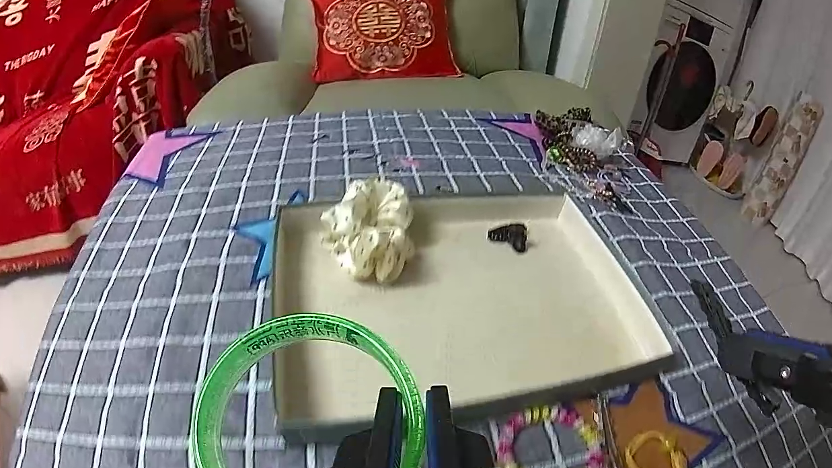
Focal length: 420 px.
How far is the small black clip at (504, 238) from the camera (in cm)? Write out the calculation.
Actual size ≈ 3.8 cm
Endpoints: (487, 238), (528, 238)
Size in the image = 528 − 487 = 41 px
Depth = focal length × actual size / size in the image = 420 × 3.8 / 41 = 38.9 cm
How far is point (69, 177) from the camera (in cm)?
80.2
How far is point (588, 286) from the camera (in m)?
0.356
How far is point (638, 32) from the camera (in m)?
1.043
